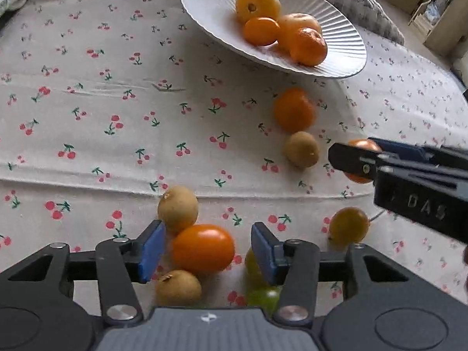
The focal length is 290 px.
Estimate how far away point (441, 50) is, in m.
1.443
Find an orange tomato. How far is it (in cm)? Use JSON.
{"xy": [202, 248], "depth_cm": 14.5}
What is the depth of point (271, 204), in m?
0.204
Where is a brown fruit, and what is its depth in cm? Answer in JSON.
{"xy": [301, 149], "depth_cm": 21.3}
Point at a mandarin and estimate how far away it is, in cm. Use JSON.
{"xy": [294, 109], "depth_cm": 22.5}
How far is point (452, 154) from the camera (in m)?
0.141
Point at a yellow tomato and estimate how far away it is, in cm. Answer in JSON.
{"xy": [349, 226], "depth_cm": 18.3}
